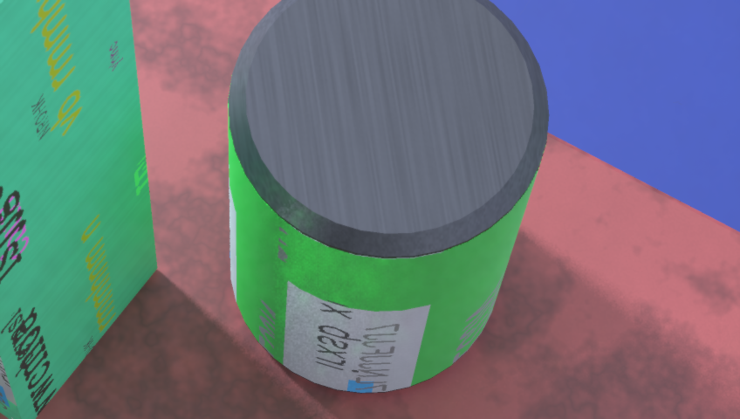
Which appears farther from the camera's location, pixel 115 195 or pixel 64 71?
pixel 115 195

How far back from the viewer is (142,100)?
59.8 cm

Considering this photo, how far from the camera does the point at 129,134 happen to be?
0.487 m

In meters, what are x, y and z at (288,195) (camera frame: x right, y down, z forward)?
(-0.018, -0.003, 0.471)

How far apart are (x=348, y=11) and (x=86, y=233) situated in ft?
0.270

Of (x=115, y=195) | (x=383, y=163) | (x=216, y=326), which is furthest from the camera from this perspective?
(x=216, y=326)

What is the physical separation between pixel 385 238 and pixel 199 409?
11.8 cm

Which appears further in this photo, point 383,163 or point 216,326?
point 216,326

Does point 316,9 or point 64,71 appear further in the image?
point 316,9

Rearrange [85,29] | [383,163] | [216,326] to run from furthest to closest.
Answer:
[216,326] → [383,163] → [85,29]

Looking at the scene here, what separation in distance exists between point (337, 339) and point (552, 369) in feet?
0.250

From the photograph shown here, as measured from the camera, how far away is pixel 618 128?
148.1 cm

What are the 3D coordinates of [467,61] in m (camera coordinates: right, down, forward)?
(0.022, -0.034, 0.486)

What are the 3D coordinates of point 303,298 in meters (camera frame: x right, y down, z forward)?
(-0.016, 0.021, 0.509)

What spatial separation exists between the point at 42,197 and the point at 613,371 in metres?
0.186

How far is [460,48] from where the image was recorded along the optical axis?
0.487 metres

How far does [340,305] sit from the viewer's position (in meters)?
0.504

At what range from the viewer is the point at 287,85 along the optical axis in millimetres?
481

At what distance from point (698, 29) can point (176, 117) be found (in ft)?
3.178

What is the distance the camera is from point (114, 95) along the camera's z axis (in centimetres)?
46.1

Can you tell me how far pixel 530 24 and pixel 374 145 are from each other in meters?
1.045

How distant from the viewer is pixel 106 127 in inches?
18.48

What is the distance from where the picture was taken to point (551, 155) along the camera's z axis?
59.9cm
